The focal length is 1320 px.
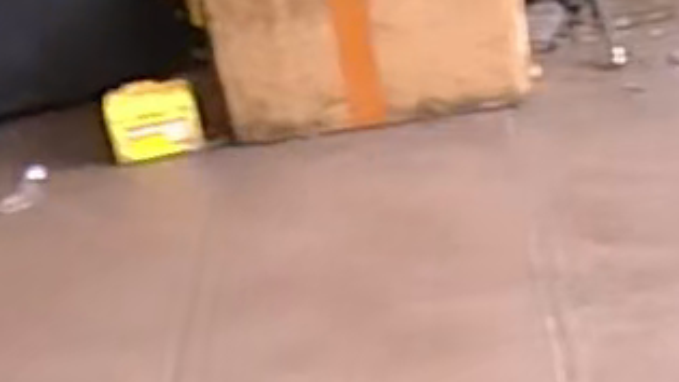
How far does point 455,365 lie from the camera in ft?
4.356

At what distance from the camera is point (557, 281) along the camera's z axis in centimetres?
141.4

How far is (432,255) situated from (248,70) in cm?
41.5

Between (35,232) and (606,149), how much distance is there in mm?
715

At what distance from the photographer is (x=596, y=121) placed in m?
1.717

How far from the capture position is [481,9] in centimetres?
169.5

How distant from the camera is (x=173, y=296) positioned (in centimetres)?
142.5

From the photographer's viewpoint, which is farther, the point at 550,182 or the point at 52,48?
the point at 52,48

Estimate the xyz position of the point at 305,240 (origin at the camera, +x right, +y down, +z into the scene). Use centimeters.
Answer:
(-3.9, 5.6, 150.6)

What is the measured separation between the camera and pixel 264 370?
4.379 feet

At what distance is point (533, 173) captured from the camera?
1616mm

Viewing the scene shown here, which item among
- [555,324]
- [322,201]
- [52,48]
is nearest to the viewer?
[555,324]

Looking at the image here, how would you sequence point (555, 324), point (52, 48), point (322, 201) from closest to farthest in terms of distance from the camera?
point (555, 324) → point (322, 201) → point (52, 48)

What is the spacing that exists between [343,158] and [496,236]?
0.275 meters

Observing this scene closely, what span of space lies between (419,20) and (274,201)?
0.307m

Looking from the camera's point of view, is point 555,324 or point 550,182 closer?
point 555,324

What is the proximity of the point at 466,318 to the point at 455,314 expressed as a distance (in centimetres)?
1.4

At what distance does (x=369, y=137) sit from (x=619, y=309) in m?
0.473

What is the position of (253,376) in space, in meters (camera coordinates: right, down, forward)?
(-0.086, 0.185, 1.330)

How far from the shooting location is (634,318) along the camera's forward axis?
1358 mm

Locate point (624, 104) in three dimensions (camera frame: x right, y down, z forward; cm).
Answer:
(37.8, -11.5, 174.3)

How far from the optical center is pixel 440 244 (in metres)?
1.494

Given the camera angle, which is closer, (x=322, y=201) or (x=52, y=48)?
(x=322, y=201)
